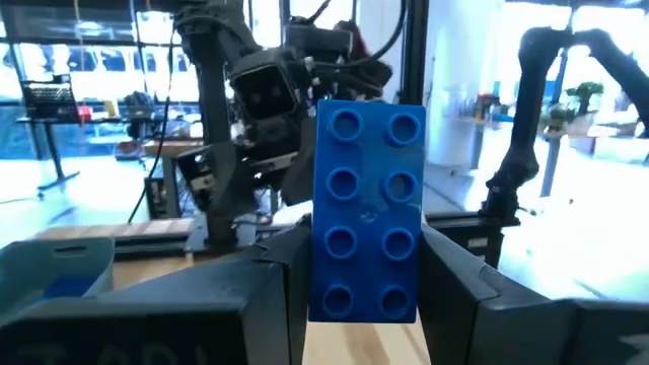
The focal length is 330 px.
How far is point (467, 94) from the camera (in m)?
3.952
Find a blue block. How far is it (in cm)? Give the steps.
Location: (369, 211)
Edges: (363, 321), (371, 101)
Size in pixels = sqrt((371 - 363)^2 + (321 - 101)^2) = 220 px
Physical size ≈ 6.2 cm
Distance = focal length * physical size / size in pixels = 330 * 6.2 / 220 = 9.3 cm
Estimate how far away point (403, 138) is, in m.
0.095
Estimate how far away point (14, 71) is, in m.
3.478
